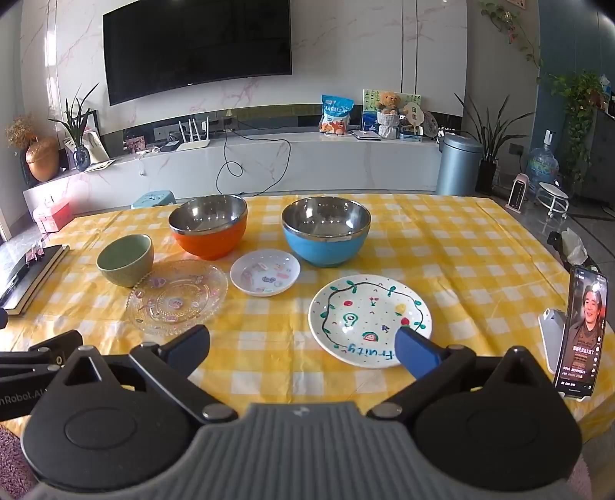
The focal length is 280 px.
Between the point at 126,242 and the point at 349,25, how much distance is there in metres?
1.728

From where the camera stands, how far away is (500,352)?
0.275 m

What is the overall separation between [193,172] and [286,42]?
92.9cm

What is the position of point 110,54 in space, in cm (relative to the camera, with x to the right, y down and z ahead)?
(-122.0, -130.1, 115.6)

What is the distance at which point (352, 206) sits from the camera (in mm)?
436

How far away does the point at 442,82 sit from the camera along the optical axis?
1.480 metres

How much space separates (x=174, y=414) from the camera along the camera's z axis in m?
0.051

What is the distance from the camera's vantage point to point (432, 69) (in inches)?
56.38

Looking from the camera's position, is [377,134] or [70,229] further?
[377,134]

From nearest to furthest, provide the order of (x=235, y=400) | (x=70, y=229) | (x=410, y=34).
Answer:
1. (x=235, y=400)
2. (x=70, y=229)
3. (x=410, y=34)

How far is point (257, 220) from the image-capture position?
539 millimetres

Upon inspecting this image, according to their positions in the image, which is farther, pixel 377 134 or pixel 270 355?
pixel 377 134

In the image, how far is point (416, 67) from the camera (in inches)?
56.57

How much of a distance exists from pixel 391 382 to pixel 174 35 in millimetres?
1895

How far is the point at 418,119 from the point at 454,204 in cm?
127.9

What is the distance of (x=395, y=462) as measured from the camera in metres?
0.040

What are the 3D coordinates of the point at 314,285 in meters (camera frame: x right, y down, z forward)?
(0.015, 0.034, 0.391)

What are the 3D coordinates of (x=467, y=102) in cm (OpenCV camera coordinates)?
(114.7, -109.0, 154.3)

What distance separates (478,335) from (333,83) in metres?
1.684

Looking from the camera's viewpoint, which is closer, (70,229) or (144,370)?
(144,370)

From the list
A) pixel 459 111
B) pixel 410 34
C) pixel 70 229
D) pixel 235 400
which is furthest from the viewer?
pixel 459 111

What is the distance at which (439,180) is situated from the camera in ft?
5.115

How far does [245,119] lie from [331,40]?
73.8 cm
